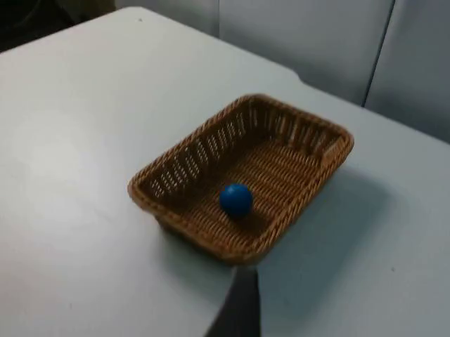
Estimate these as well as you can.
Looking at the basket near x=187, y=140 and the ball, the one that is larger in real life is the basket.
In image terms, the vertical direction the basket near x=187, y=140 must move to reach the ball is down.
